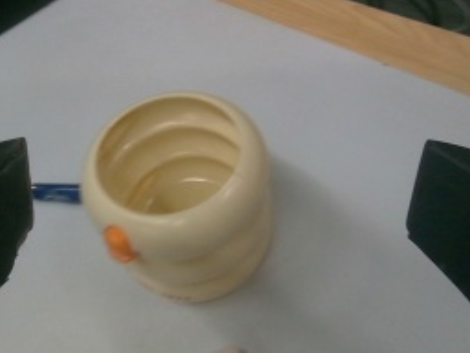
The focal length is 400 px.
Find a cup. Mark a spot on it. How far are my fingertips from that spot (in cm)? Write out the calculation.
Where the fingertips would meet: pixel (210, 156), depth ≈ 11.2 cm
Cup: pixel (178, 187), depth ≈ 28.7 cm
Forward = object depth - fingertip depth = 28.7 - 11.2 = 17.5 cm
Right of the fingertips ≈ -0.9 cm
Down from the fingertips ≈ 3.3 cm
Distance = sqrt(forward^2 + right^2 + down^2) = sqrt(17.5^2 + (-0.9)^2 + 3.3^2) = 17.8 cm
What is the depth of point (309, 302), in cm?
23.9
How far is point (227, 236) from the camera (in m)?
0.20
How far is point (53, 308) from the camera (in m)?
0.27
